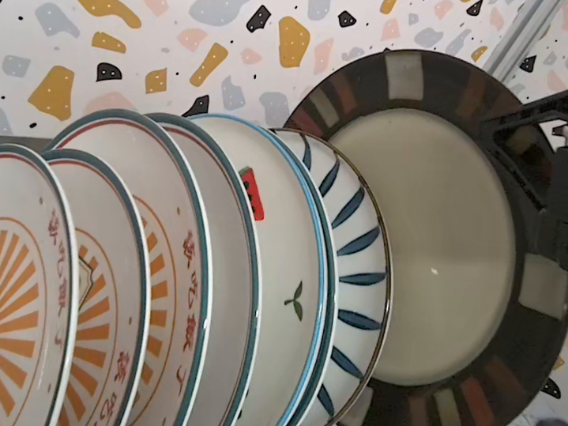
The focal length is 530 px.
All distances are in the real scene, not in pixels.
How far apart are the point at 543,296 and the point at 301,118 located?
0.19 metres

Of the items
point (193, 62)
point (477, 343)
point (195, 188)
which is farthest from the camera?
point (193, 62)

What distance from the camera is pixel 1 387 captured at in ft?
0.80

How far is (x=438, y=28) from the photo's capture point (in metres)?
0.67

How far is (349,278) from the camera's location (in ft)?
1.11

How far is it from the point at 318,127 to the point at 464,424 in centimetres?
19.1

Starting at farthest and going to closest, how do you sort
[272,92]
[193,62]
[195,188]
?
[272,92] → [193,62] → [195,188]

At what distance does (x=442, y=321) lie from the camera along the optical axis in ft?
1.08

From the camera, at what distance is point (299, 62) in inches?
23.71

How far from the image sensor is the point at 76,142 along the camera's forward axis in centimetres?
30.8

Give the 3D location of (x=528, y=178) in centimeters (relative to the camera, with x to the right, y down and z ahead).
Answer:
(12.3, -1.7, 27.2)

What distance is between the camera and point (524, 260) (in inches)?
11.30

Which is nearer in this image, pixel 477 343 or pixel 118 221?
pixel 118 221

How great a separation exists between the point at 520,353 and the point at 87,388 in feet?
0.72

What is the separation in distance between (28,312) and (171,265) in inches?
2.65

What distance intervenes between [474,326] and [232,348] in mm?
147

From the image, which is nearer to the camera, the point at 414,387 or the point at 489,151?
the point at 489,151

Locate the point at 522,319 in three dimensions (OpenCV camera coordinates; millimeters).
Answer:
(126, 51, 291)

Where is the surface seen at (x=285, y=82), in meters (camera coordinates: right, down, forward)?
(0.001, -0.143, 0.612)

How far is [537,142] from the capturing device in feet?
0.89

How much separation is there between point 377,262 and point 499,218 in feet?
0.24

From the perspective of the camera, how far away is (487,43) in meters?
0.74

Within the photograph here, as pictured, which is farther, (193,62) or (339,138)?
(193,62)
